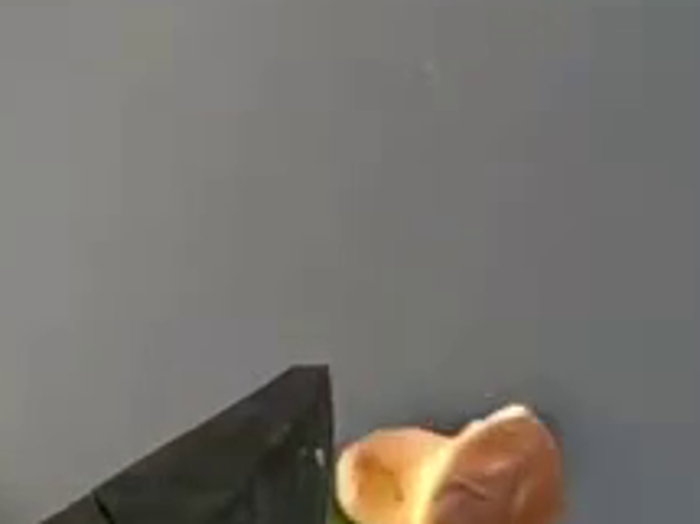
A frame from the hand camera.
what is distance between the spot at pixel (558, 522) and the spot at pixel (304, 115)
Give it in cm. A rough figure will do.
8 centimeters
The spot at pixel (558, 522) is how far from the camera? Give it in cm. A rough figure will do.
17 centimeters
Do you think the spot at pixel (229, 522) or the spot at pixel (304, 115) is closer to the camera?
The spot at pixel (229, 522)
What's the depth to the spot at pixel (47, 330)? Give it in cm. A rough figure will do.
18 centimeters
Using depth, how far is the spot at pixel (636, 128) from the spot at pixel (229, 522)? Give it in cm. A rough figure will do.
9 centimeters
